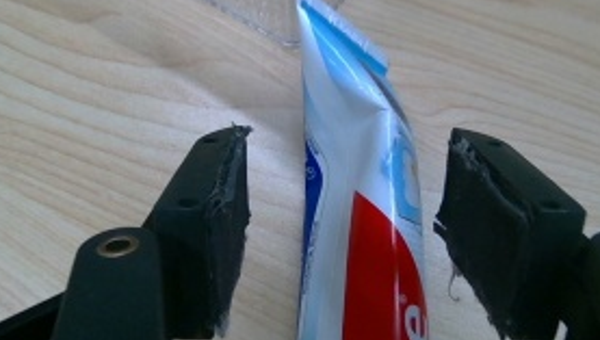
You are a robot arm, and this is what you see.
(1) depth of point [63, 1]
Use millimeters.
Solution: Point [63, 1] sits about 210 millimetres away.
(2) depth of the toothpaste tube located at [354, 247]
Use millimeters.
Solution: The toothpaste tube located at [354, 247] sits about 127 millimetres away.
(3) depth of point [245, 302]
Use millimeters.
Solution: Point [245, 302] sits about 157 millimetres away.
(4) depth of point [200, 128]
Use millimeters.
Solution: Point [200, 128] sits about 183 millimetres away.
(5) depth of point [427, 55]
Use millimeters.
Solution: Point [427, 55] sits about 198 millimetres away.
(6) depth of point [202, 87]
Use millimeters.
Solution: Point [202, 87] sits about 191 millimetres away.
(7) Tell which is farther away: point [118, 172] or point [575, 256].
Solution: Point [118, 172] is more distant.
